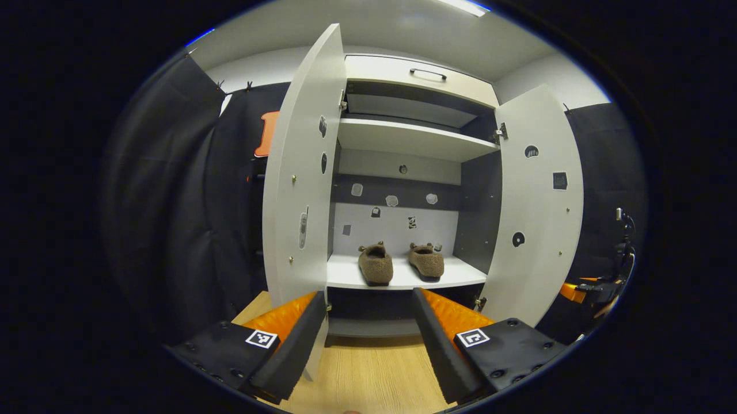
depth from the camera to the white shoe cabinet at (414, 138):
0.521 meters
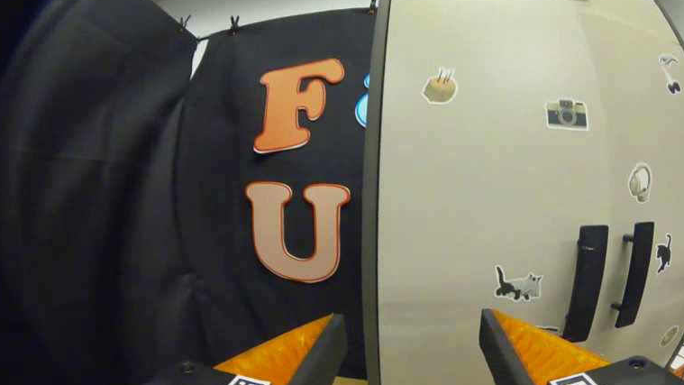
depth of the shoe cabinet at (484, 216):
0.284 meters
